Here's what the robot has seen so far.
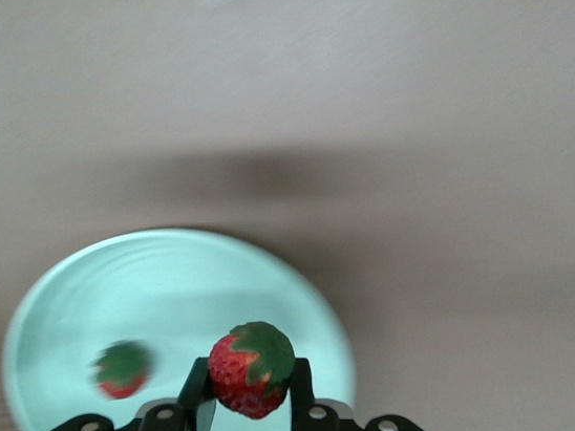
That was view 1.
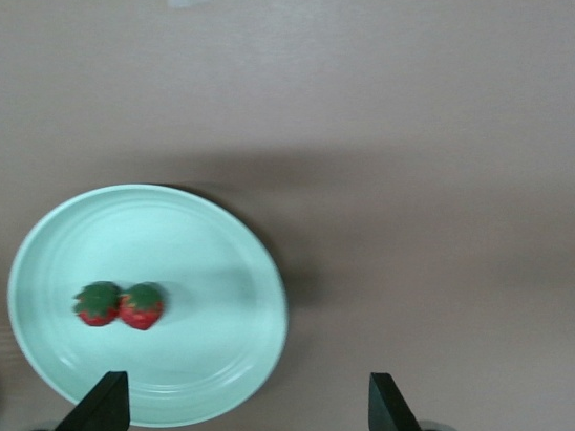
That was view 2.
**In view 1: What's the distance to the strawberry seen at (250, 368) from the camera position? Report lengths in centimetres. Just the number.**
13.5

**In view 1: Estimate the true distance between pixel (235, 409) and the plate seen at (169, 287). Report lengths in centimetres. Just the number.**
11.1

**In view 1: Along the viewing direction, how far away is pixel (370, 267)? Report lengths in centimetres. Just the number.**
24.0

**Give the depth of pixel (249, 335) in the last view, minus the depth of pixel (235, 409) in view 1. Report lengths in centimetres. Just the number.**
17.5

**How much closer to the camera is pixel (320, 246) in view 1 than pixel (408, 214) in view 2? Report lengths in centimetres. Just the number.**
6.8

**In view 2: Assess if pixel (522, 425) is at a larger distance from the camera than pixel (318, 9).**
yes

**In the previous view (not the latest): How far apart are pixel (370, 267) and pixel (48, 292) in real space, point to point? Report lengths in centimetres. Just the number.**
18.1

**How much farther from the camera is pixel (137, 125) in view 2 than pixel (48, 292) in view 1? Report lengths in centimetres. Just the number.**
6.0

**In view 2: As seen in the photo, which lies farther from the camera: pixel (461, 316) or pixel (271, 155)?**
pixel (461, 316)

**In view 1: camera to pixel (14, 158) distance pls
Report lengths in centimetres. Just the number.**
21.8

